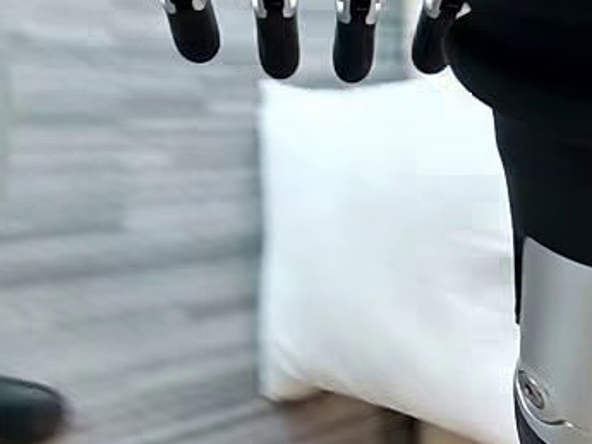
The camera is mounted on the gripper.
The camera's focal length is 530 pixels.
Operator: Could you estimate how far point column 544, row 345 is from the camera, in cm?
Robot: Close to 8.1 cm.
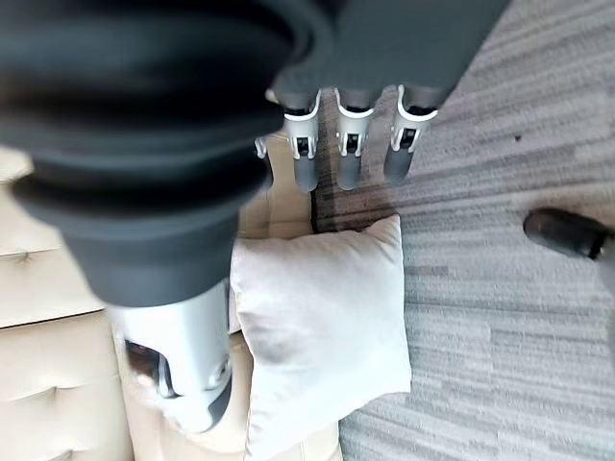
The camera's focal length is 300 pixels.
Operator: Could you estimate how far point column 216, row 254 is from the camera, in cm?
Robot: Close to 7.3 cm.
